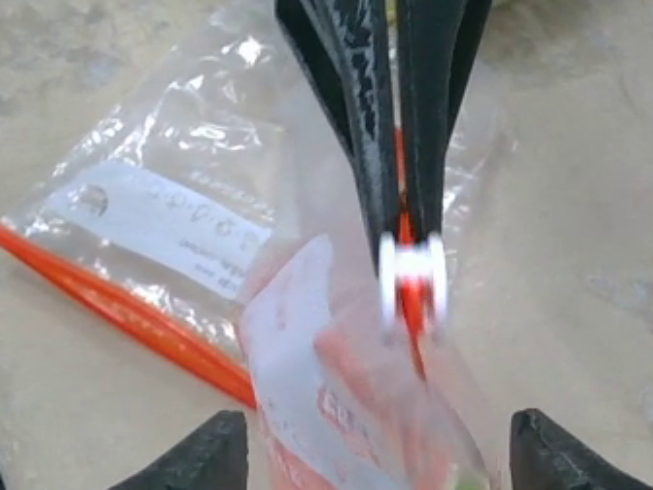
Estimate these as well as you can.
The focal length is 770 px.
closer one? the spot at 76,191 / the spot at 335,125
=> The spot at 335,125
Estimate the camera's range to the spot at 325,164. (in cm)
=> ~51.5 centimetres
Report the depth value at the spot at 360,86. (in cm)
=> ~14.3 centimetres
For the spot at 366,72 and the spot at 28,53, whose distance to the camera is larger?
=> The spot at 28,53
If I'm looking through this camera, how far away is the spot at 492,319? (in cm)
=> ~46.2 centimetres
